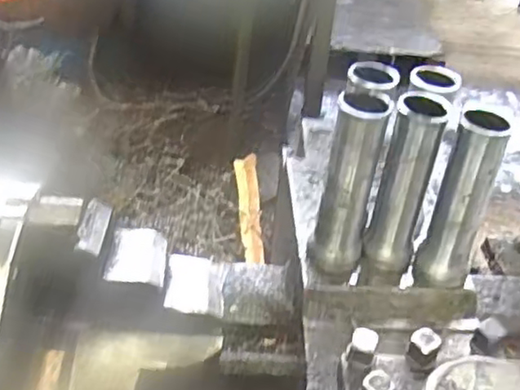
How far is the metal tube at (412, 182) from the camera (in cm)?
66.4
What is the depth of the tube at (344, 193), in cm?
66.0
